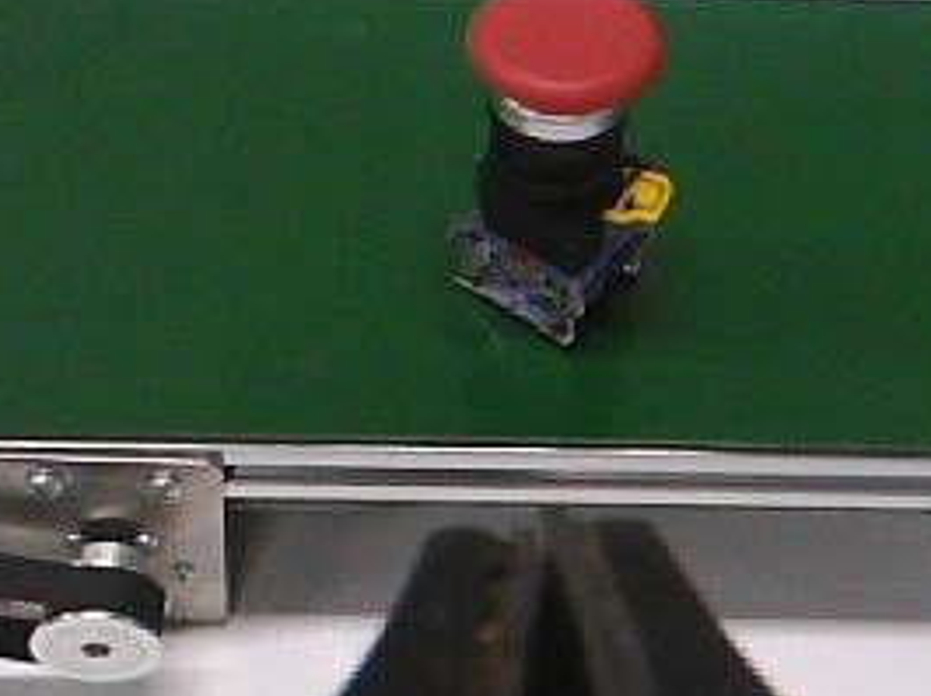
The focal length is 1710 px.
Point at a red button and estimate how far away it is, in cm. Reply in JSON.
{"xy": [565, 43], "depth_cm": 33.6}
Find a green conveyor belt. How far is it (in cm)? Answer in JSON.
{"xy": [19, 201], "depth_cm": 39.7}
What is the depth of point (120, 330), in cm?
37.5
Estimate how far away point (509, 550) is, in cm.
11.1
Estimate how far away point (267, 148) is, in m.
0.416
